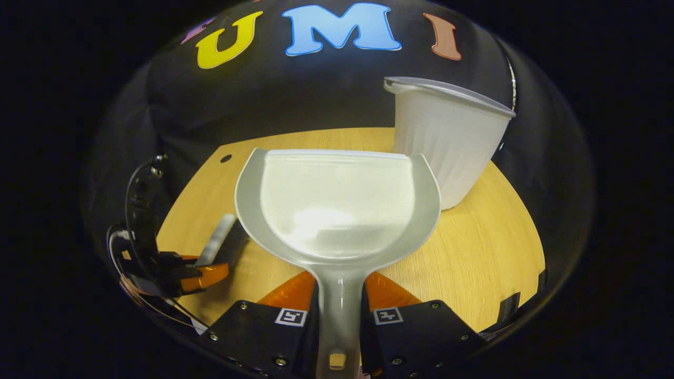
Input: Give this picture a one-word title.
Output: Cleanup
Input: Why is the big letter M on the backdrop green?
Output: It isn't green; it's light blue.
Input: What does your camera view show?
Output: A gripper is holding a pale scoop-shaped tool by its handle over a wooden table, with a whitish container behind it and colourful letters on a dark backdrop.
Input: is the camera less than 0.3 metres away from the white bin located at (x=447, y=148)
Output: Yes.
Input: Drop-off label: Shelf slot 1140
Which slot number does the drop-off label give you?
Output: Slot 1140
